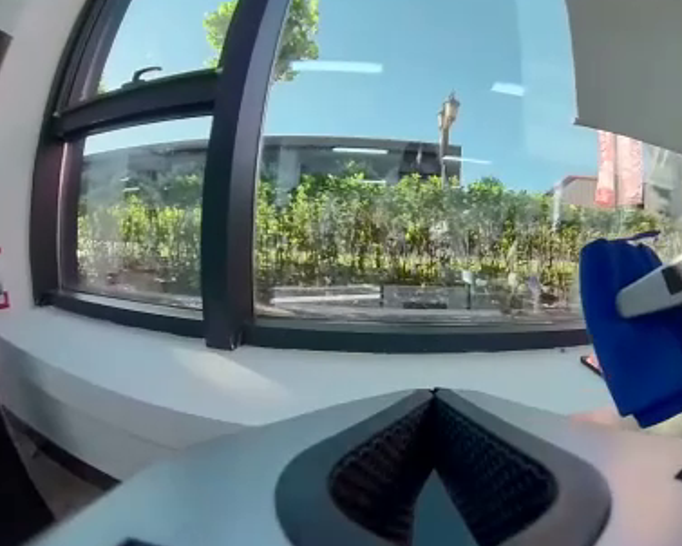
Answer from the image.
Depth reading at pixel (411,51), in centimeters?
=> 62.9 centimetres
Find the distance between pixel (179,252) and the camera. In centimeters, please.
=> 82.1 centimetres
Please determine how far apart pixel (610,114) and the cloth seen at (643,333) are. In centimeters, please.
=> 78.6 centimetres
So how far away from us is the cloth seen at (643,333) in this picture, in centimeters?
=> 12.2 centimetres
